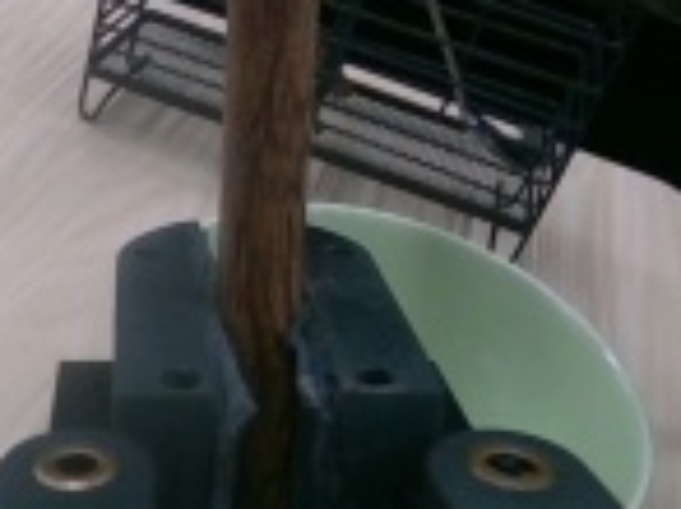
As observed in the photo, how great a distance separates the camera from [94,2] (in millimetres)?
564

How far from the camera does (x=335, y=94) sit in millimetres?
527

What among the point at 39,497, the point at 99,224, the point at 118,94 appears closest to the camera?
the point at 39,497

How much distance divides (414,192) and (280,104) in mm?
392

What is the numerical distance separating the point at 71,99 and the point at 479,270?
0.833ft

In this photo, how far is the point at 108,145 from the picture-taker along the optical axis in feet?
1.449

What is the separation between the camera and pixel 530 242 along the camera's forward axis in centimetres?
49.3

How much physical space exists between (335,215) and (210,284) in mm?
195

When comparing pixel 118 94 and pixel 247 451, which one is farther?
pixel 118 94

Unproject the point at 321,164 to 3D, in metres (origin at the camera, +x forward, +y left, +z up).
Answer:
(0.474, 0.011, 0.042)

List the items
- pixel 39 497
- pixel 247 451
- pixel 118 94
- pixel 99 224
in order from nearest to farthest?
pixel 39 497
pixel 247 451
pixel 99 224
pixel 118 94

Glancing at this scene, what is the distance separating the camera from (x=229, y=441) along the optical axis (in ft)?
0.258

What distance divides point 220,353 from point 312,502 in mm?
14

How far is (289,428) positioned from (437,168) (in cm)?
41.8

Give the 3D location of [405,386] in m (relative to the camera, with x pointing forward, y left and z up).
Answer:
(0.080, -0.005, -0.010)

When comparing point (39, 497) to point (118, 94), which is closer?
point (39, 497)

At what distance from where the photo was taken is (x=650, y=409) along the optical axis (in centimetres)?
41.7

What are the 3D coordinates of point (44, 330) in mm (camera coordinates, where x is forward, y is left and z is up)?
(331, 101, -26)

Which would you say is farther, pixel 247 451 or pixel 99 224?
pixel 99 224

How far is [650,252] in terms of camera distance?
0.529 m

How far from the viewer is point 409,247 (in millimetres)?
290

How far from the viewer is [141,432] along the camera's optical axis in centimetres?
7.6
